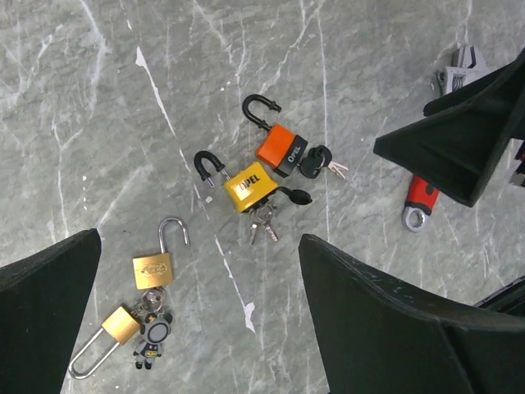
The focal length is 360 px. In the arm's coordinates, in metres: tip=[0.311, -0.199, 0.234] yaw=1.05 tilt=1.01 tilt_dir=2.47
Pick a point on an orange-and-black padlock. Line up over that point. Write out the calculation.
Orange-and-black padlock: at (281, 149)
Where the gripper would land: (154, 238)
Offset right in the picture ~ 0.128 m
Offset up in the picture ~ 0.096 m
Picture right, in the arm's axes = (cos(yaw), sin(yaw)) = (cos(1.05), sin(1.05)) = (0.498, 0.867)
Picture up, in the arm's axes = (-sin(yaw), cos(yaw)) = (-0.867, 0.498)
Move = offset right * picture right + offset up * picture up = 0.128 * (0.498, 0.867) + 0.096 * (-0.867, 0.498) = (-0.019, 0.159) m
New position = tip + move = (0.311, -0.199) + (-0.019, 0.159) = (0.292, -0.040) m
Distance to move = sqrt((-0.019)**2 + 0.159**2) = 0.160 m
Lined up before the move (within 0.02 m)? 0.160 >= 0.02, so no
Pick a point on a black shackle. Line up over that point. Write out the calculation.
Black shackle: at (255, 98)
Where the gripper would land: (154, 238)
Offset right in the picture ~ 0.104 m
Offset up in the picture ~ 0.156 m
Picture right, in the arm's axes = (cos(yaw), sin(yaw)) = (cos(1.05), sin(1.05)) = (0.498, 0.867)
Picture up, in the arm's axes = (-sin(yaw), cos(yaw)) = (-0.867, 0.498)
Move = offset right * picture right + offset up * picture up = 0.104 * (0.498, 0.867) + 0.156 * (-0.867, 0.498) = (-0.083, 0.168) m
New position = tip + move = (0.311, -0.199) + (-0.083, 0.168) = (0.228, -0.031) m
Distance to move = sqrt((-0.083)**2 + 0.168**2) = 0.187 m
Lined up before the move (within 0.02 m)? 0.187 >= 0.02, so no
